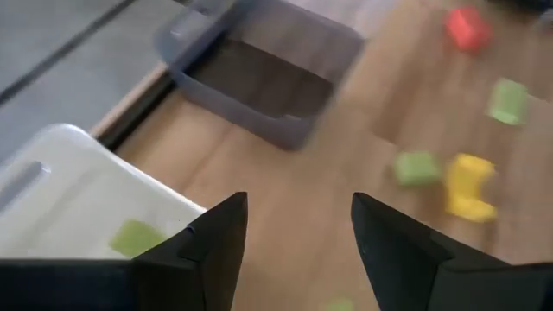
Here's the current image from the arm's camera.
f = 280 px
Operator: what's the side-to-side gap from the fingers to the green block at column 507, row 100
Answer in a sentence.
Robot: Relative to the jaws, the side-to-side position of the green block at column 507, row 100 is 29.0 centimetres right.
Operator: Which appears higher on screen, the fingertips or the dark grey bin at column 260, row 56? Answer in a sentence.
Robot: In the photo, the dark grey bin at column 260, row 56 appears higher than the fingertips.
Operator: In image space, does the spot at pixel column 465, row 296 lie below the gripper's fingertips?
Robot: Yes.
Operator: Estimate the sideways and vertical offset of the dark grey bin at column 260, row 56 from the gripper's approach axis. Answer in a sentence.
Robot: Aligning the claw with the dark grey bin at column 260, row 56 in the gripper frame takes 3.7 centimetres left and 5.5 centimetres up.
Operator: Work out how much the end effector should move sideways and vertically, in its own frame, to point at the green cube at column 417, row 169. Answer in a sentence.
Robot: To center the green cube at column 417, row 169 on the tool axis, the gripper moves 13.6 centimetres right and 5.7 centimetres down.
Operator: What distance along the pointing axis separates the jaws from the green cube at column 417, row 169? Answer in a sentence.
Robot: The forward offset of the green cube at column 417, row 169 from the gripper's fingertips along the gripper's axis is 17.7 centimetres.
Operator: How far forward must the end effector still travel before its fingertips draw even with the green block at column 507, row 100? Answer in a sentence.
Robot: In the pointing direction, the distance still to close between the jaws and the green block at column 507, row 100 is 27.2 centimetres.
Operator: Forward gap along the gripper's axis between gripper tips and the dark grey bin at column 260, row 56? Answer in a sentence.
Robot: The approach depth from the fingertips to the dark grey bin at column 260, row 56 is about 32.3 centimetres.
